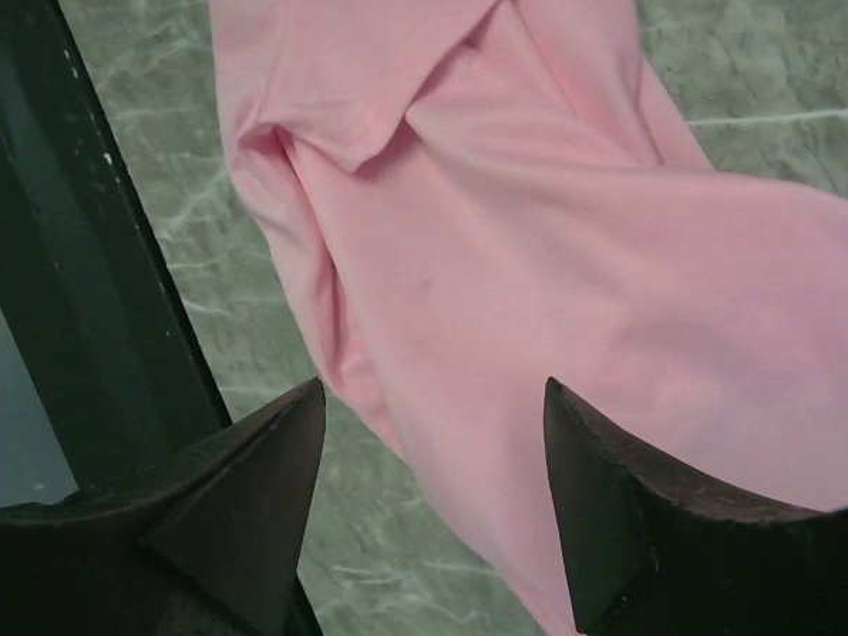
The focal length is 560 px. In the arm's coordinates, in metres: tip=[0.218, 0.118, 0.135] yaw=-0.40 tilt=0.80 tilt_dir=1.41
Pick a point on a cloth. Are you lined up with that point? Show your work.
Cloth: pixel (494, 214)
Where the gripper would land if lowered vertically: (496, 344)
Error right in the image ≈ -0.004 m
Error up in the image ≈ 0.057 m
Image right, in the arm's axes = (cos(yaw), sin(yaw)) = (cos(-0.40), sin(-0.40)) = (0.921, -0.389)
Image up, in the arm's axes = (-sin(yaw), cos(yaw)) = (0.389, 0.921)
Move = error right * image right + error up * image up = -0.004 * (0.921, -0.389) + 0.057 * (0.389, 0.921) = (0.018, 0.054) m
Target = tip + move = (0.218, 0.118) + (0.018, 0.054) = (0.236, 0.172) m
Length of the move = sqrt(0.018^2 + 0.054^2) = 0.057 m
Lined up (within 0.02 m)? 0.057 >= 0.02, so no
